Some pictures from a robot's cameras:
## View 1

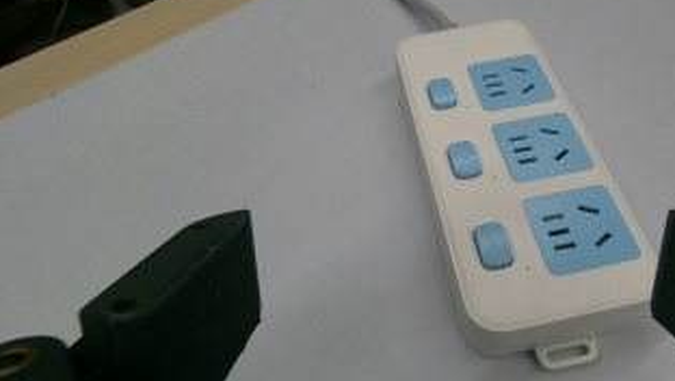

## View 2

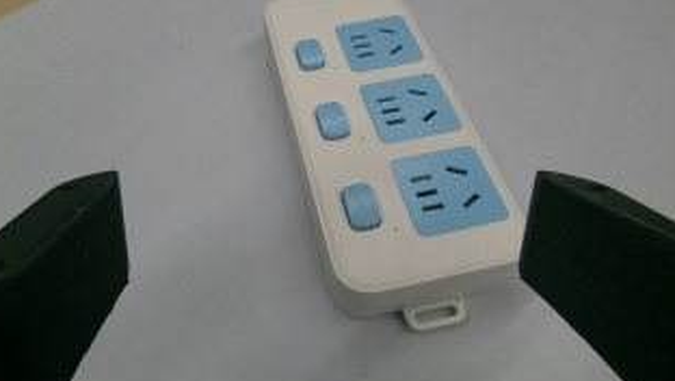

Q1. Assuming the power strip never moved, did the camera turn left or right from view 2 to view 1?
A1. left

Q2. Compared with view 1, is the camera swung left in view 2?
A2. no

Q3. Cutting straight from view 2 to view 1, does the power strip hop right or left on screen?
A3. right

